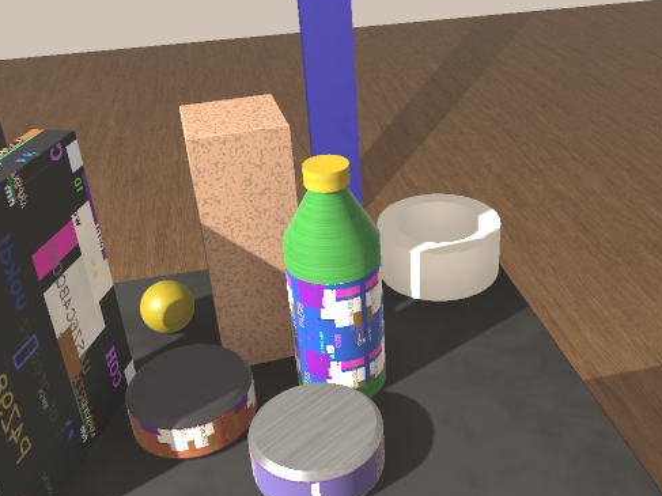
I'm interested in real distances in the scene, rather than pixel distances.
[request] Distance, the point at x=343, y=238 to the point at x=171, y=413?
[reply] Around 158 mm
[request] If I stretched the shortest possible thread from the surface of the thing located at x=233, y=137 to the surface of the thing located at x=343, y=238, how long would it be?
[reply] Around 5 mm
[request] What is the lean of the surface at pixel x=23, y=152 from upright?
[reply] Around 90°
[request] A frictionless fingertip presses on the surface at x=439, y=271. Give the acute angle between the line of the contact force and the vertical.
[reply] Around 90°
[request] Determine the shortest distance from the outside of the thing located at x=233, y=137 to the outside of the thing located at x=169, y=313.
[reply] Around 16 mm
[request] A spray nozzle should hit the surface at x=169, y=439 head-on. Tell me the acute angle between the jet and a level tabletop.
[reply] Around 0°
